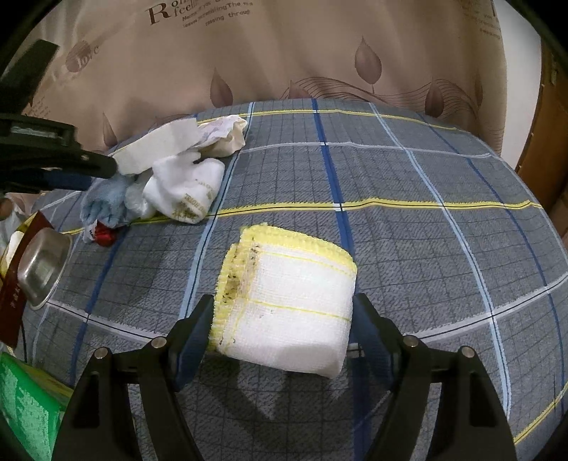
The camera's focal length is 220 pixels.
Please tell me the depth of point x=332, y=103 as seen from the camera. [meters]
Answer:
Roughly 0.309 m from the viewpoint.
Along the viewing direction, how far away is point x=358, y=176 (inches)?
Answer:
Somewhere near 7.5 in.
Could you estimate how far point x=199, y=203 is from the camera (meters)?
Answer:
Depth: 0.161 m.
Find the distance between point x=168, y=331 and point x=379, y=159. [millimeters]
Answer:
Just about 247 mm.
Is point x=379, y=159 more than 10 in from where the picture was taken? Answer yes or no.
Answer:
no
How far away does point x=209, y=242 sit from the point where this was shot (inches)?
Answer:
6.2 in from the camera.
